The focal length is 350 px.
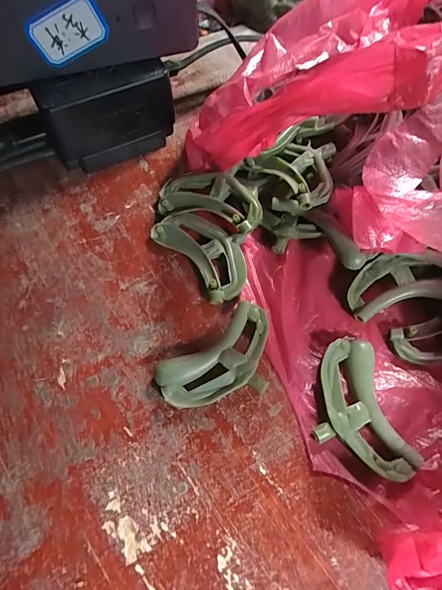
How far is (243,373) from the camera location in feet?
0.560

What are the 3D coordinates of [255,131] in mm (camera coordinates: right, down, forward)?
(16, -76, 165)

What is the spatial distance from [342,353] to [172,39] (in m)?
0.196

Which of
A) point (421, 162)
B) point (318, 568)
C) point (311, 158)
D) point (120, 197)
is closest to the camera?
point (318, 568)

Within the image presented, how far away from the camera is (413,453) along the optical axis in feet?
0.509

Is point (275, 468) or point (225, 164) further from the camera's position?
point (225, 164)

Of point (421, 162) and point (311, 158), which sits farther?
point (311, 158)

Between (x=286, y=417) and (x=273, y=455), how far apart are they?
18mm

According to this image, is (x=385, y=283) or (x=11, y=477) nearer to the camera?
(x=11, y=477)

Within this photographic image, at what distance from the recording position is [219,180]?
8.17 inches

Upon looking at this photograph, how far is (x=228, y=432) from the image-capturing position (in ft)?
0.544

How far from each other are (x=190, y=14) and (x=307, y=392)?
0.687 feet

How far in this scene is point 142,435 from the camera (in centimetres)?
16.5

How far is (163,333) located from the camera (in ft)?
0.613

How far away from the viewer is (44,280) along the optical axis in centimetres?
19.9

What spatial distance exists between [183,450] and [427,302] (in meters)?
0.146

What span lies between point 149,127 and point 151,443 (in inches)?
7.47

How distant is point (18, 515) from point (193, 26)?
0.258 metres

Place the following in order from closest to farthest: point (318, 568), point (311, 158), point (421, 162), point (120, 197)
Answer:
point (318, 568), point (421, 162), point (311, 158), point (120, 197)

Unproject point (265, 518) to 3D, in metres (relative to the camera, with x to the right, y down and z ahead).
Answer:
(0.019, 0.096, 0.151)

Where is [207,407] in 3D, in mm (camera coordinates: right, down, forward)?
(-6, 55, 170)

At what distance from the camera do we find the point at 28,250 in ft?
0.684

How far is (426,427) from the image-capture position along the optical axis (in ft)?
0.542
